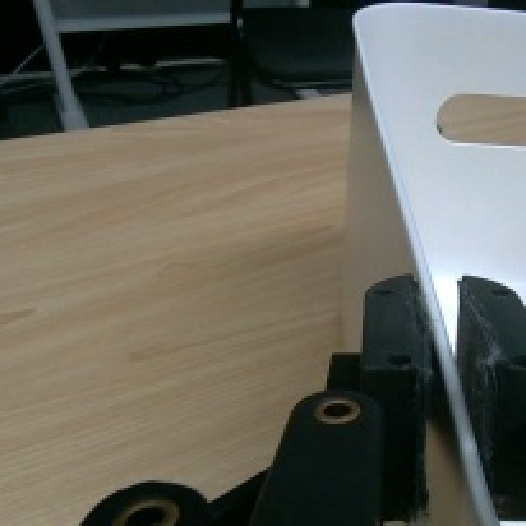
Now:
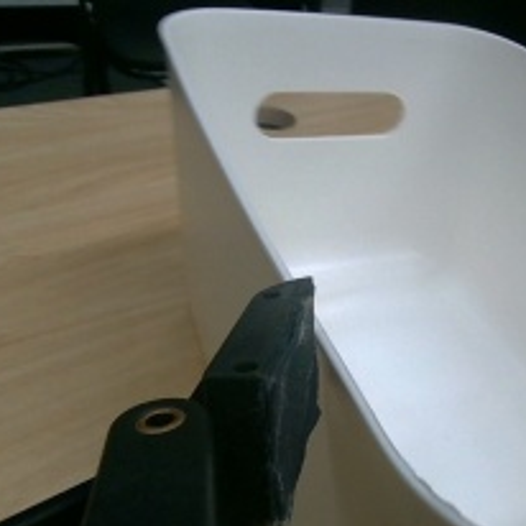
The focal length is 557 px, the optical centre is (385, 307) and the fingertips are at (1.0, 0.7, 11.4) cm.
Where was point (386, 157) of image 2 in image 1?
out of view
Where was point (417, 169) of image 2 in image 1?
out of view
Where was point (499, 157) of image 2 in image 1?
out of view
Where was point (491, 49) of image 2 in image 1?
out of view
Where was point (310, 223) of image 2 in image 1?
[474, 239]
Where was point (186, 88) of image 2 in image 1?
[369, 87]
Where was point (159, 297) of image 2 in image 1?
[310, 311]
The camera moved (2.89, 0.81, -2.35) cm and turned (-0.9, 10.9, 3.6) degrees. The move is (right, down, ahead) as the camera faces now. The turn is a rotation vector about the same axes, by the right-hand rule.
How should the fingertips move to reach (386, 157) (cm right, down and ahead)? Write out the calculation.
In image 1: out of view, so can't triangulate
Depth by eye ≈ 32.3 cm
Right of the camera = (x - centre x) · depth / focal length = (386 - 385) · 32.3 / 557 = 0.1 cm
Down from the camera = (y - centre y) · depth / focal length = (157 - 307) · 32.3 / 557 = -8.7 cm
Offset = (right, down, depth) - fingertips = (0.1, -8.7, 32.3) - (1.0, 0.7, 11.4) = (-0.9, -9.4, 20.9) cm
If I closed now, would that point be between the fingertips? no
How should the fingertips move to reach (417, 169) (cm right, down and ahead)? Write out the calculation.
In image 1: out of view, so can't triangulate
Depth by eye ≈ 33.3 cm
Right of the camera = (x - centre x) · depth / focal length = (417 - 385) · 33.3 / 557 = 1.9 cm
Down from the camera = (y - centre y) · depth / focal length = (169 - 307) · 33.3 / 557 = -8.3 cm
Offset = (right, down, depth) - fingertips = (1.9, -8.3, 33.3) - (1.0, 0.7, 11.4) = (0.9, -9.0, 21.9) cm
If I closed now, would that point be between the fingertips? no
